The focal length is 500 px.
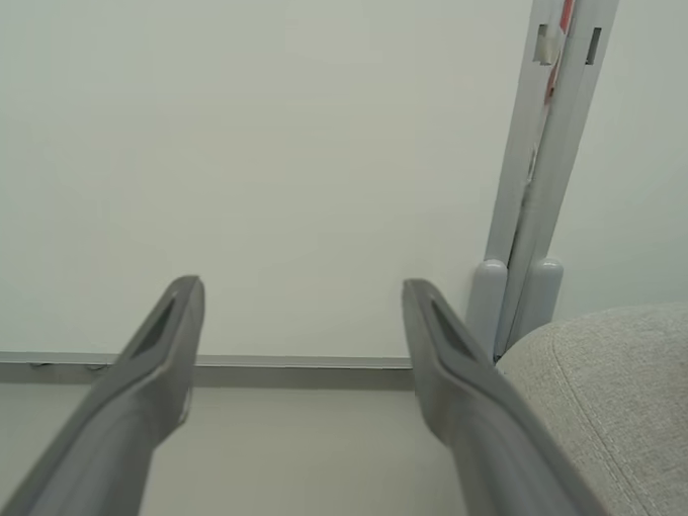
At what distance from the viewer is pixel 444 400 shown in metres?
0.087

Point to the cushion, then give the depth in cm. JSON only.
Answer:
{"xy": [629, 415], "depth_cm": 29.0}

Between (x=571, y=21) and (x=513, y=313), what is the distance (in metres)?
0.346

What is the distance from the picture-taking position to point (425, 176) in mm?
584

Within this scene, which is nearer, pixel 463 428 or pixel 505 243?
pixel 463 428

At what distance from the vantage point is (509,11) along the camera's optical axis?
50.8cm

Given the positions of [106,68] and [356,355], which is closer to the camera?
[106,68]

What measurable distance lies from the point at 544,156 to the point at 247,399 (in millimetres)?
507

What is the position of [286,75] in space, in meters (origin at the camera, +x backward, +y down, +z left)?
(-0.518, -0.193, 0.060)

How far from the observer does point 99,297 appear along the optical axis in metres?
0.630

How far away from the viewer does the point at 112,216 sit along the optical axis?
576mm

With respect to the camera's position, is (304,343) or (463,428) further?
(304,343)

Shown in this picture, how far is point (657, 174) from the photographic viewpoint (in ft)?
1.969

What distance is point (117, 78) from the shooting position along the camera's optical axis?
50.2 cm

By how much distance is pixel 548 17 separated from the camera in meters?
0.516

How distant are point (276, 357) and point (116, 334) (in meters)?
0.226

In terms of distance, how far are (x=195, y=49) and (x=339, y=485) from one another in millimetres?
529

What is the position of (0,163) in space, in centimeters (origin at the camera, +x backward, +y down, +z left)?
(-53.3, -11.1, 40.1)
